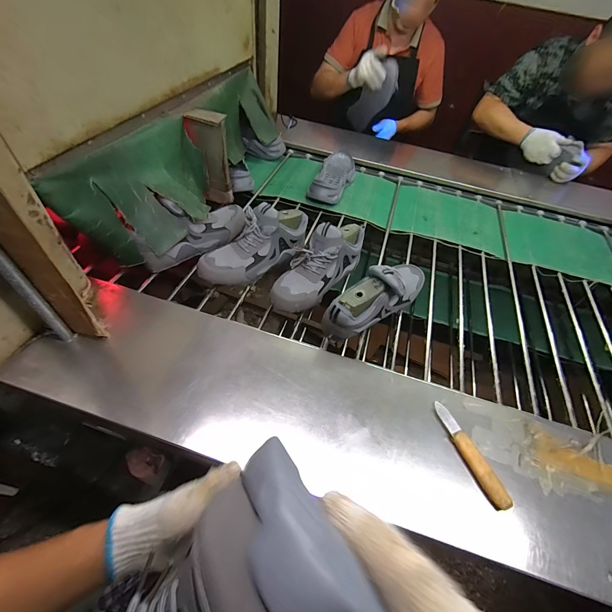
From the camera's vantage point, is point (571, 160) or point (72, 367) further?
point (571, 160)

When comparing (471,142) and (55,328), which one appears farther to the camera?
(471,142)

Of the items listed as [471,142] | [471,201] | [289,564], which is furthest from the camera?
[471,142]

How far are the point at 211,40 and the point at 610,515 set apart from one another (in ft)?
4.008

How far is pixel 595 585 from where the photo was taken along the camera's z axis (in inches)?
15.54

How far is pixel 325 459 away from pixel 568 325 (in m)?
0.718

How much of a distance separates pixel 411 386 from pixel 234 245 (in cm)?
47.0

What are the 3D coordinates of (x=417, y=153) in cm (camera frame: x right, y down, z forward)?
(51.9, -71.1, 141.4)

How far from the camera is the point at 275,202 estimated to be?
3.083 feet

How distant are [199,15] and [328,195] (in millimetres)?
504

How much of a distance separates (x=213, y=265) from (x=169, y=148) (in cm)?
30.3

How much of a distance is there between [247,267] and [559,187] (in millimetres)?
1272

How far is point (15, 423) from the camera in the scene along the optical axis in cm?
61.8

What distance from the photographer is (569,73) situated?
1.066 metres

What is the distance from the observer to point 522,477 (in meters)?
0.471

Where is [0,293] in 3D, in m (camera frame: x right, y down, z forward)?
(-0.459, -0.019, 0.457)

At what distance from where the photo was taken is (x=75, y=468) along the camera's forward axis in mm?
1046

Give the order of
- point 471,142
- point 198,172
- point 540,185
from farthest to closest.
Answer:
1. point 471,142
2. point 540,185
3. point 198,172

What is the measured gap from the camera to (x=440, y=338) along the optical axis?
112.8 cm

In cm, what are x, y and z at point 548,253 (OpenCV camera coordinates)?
(71.9, -15.7, 90.1)

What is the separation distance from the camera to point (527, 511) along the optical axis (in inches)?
17.45

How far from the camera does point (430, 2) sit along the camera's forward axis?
108.2 cm

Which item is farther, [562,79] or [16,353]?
[562,79]
